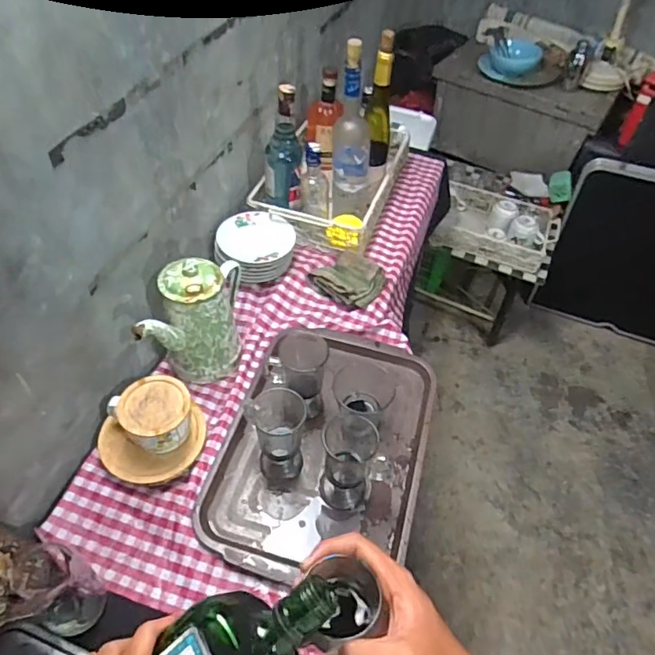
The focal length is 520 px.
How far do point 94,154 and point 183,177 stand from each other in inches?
9.17

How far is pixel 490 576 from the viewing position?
1.44 metres

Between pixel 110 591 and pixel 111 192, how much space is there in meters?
0.54

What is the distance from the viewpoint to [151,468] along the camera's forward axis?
30.42 inches

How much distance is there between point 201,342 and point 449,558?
3.382 ft

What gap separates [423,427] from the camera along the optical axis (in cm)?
86.6

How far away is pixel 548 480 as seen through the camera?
5.382 ft

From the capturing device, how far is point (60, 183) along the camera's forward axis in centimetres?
63.0

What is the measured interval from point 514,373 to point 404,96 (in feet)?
3.99

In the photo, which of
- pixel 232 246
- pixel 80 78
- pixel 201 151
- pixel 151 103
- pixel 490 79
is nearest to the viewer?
pixel 80 78

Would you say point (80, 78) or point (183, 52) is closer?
point (80, 78)

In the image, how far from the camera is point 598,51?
5.964 feet

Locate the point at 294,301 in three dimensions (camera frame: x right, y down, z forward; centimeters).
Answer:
(-6.5, -5.0, 102.3)

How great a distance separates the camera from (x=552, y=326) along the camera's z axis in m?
2.11

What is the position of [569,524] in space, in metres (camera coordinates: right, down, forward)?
(0.722, 0.589, 1.567)

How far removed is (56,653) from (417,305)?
6.123 feet

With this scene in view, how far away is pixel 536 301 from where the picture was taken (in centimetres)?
224.2

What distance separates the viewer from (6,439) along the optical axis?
26.18 inches

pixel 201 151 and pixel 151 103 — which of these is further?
pixel 201 151

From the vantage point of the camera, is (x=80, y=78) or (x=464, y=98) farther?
(x=464, y=98)

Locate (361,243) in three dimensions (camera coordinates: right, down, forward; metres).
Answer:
(0.070, -0.170, 1.068)

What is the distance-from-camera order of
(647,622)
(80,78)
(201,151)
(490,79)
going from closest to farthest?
(80,78) < (201,151) < (647,622) < (490,79)

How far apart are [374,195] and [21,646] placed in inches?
37.98
